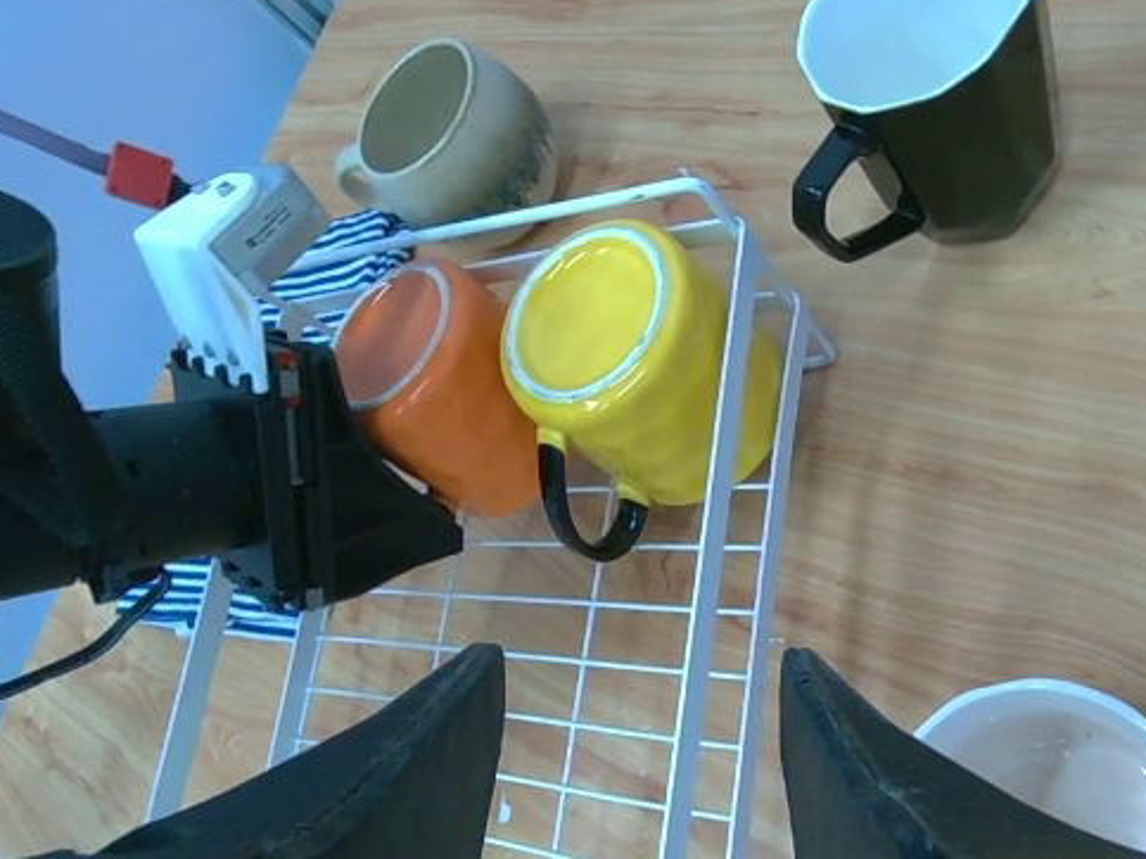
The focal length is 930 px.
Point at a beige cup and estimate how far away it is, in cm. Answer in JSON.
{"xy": [456, 138], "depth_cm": 47.3}
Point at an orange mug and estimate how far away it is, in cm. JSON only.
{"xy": [418, 340], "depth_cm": 36.0}
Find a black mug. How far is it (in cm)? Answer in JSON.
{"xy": [931, 79], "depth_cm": 31.1}
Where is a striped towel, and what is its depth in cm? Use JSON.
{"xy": [172, 615], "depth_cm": 60.9}
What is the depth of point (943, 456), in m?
0.388
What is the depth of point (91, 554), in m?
0.289
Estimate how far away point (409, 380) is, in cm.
35.4
